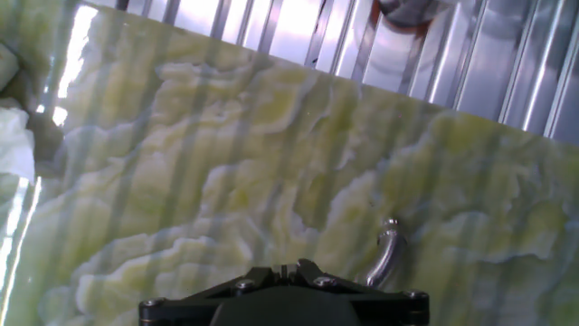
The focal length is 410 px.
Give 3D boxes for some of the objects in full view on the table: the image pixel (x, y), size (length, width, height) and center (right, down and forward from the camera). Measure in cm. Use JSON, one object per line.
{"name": "curved metal handle", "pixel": [391, 242], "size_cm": [5.1, 2.0, 4.4], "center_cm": [7.0, 6.8, 31.4]}

